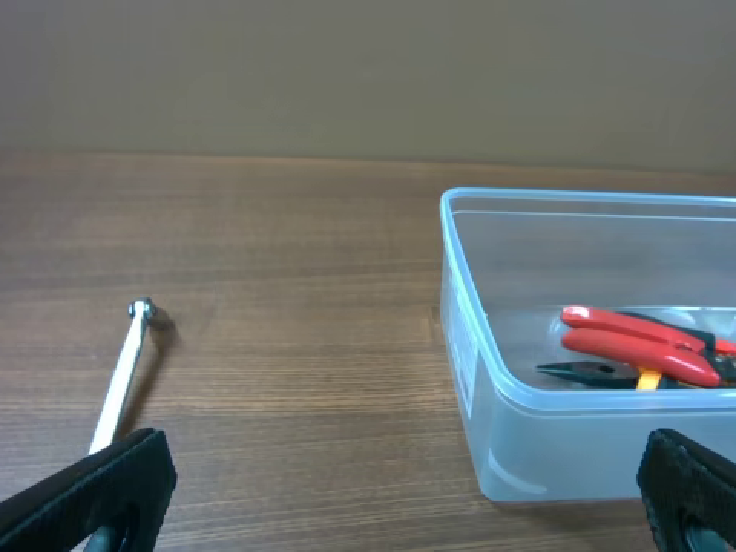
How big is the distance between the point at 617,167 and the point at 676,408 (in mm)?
513

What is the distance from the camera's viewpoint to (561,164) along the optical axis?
61.8 cm

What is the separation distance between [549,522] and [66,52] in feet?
2.006

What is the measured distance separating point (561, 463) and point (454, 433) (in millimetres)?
78

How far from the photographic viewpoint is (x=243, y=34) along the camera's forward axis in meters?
0.528

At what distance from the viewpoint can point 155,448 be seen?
0.094 m

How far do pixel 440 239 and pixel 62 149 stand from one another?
0.450 meters

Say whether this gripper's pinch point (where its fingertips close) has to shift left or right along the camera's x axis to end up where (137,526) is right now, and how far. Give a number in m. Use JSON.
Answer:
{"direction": "left", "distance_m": 0.047}

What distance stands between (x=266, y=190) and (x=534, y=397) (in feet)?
1.321

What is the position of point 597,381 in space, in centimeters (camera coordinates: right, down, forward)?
(14.8, 6.8, 30.8)

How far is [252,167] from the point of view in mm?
574

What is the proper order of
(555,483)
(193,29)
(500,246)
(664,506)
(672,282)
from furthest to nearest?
(193,29)
(672,282)
(500,246)
(555,483)
(664,506)

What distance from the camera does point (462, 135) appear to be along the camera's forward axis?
595 mm

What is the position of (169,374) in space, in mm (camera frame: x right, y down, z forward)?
(-124, 62, 323)

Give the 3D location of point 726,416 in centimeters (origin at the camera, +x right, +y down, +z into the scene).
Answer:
(15.0, 5.9, 19.5)

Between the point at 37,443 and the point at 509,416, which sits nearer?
the point at 509,416

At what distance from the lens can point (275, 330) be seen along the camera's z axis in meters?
0.359

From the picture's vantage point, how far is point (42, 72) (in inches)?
21.60

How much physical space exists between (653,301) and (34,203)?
0.562 m

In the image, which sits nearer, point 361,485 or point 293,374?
point 361,485

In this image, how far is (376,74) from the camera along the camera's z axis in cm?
55.2

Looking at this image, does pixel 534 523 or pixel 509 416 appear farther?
pixel 534 523

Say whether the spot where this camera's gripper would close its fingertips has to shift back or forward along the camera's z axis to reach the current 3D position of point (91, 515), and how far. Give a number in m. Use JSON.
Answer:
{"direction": "back", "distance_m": 0.018}

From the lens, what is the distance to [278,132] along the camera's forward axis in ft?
1.930

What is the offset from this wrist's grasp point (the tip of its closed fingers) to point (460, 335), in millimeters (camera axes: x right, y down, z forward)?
(43, -2, 173)

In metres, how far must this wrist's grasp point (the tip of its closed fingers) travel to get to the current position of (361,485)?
0.185

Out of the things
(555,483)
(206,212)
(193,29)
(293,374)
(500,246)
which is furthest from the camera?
(193,29)
